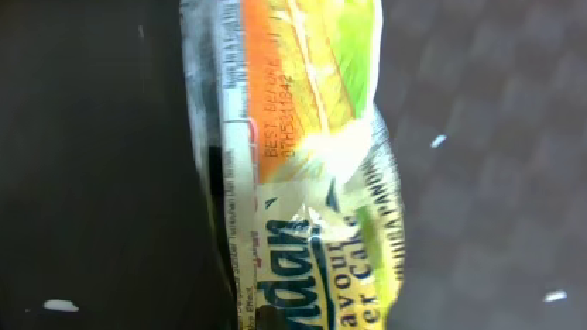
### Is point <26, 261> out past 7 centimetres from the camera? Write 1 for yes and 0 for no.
1

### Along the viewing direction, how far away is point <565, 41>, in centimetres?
14.3 centimetres

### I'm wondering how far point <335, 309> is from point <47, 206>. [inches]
2.8 inches

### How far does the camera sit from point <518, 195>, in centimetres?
12.8 centimetres

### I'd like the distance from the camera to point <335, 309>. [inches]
3.9 inches

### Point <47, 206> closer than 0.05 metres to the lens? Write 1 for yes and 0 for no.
0

